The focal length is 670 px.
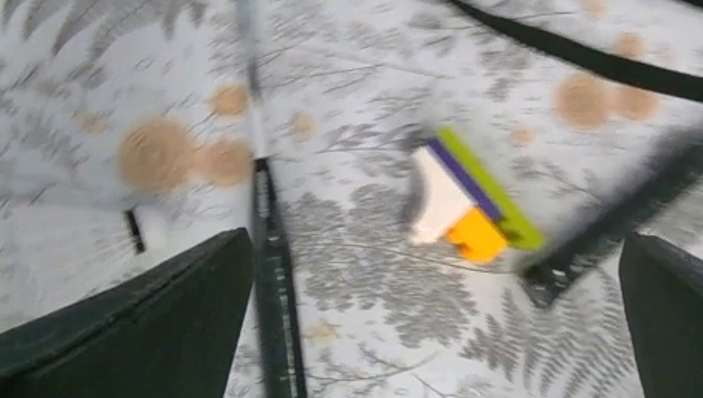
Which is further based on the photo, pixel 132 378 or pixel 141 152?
pixel 141 152

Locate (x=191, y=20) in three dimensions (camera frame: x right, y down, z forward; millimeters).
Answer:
(-98, -111, 424)

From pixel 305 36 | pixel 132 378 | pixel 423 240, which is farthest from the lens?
pixel 305 36

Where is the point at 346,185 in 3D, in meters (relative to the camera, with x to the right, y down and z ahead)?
(-0.002, -0.009, 0.430)

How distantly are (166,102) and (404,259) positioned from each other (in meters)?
0.18

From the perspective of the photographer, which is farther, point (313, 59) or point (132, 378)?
point (313, 59)

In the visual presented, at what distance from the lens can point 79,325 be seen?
0.314 feet

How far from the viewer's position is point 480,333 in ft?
1.43

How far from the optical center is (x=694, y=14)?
17.81 inches

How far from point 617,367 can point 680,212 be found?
11.8cm

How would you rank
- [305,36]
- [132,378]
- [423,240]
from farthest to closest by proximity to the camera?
[305,36], [423,240], [132,378]

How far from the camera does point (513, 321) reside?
43.7cm

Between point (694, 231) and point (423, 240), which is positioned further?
point (694, 231)

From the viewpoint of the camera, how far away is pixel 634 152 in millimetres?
446

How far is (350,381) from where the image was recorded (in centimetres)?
42.8

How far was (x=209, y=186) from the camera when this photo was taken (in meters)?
0.42

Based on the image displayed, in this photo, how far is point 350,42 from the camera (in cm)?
43.2

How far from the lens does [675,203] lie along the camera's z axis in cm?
44.8

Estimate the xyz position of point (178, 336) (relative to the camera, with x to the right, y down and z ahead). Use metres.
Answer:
(-0.028, 0.022, 0.115)

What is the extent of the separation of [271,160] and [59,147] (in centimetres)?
12.2

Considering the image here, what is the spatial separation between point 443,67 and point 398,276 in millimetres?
140

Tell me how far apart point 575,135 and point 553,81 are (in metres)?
0.04

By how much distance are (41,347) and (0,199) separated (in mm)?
365
